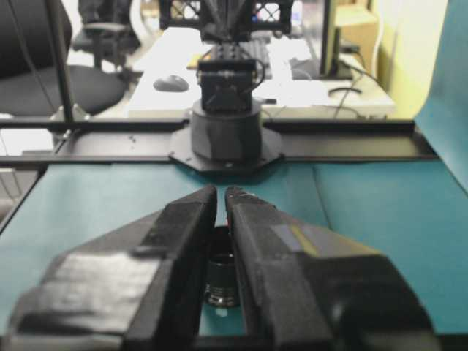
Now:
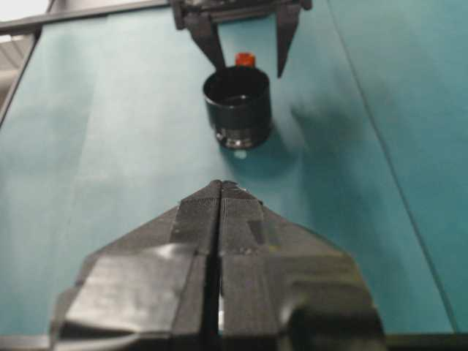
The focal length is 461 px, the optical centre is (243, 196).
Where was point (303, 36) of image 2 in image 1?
[291, 206]
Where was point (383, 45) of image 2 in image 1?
[364, 222]
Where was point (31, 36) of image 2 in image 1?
[35, 172]
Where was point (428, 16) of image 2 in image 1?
[405, 201]
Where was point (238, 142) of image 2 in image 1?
[221, 299]
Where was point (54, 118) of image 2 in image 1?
[41, 252]
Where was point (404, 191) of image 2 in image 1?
out of view
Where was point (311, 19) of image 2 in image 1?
[299, 191]
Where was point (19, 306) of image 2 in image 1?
out of view
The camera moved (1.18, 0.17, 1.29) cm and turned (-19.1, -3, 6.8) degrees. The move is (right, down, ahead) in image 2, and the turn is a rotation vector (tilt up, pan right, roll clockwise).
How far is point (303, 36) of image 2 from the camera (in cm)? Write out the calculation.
Match in image 1: (291, 206)
Lens distortion: small
Corrected for the turn = (291, 206) rotated by (19.1, 3, -6.8) degrees = (310, 40)
Parallax in x = 310 - 303 = 7 px, too small to triangulate
Estimated depth: about 64.2 cm
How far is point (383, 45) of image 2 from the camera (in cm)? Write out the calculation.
Match in image 1: (364, 222)
Lens distortion: small
Corrected for the turn = (364, 222) rotated by (19.1, 3, -6.8) degrees = (389, 47)
Parallax in x = 389 - 383 = 6 px, too small to triangulate
Estimated depth: about 61.1 cm
